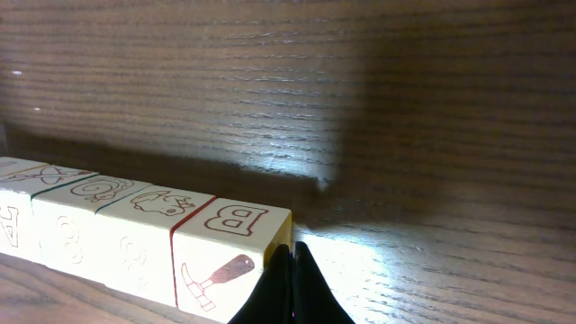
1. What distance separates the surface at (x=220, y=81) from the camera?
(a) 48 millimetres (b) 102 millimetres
b
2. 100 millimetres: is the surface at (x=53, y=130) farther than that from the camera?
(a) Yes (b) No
a
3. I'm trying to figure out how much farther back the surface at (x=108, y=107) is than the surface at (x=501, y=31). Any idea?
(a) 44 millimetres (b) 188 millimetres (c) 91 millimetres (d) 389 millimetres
a
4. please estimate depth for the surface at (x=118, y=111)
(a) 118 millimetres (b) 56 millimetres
a
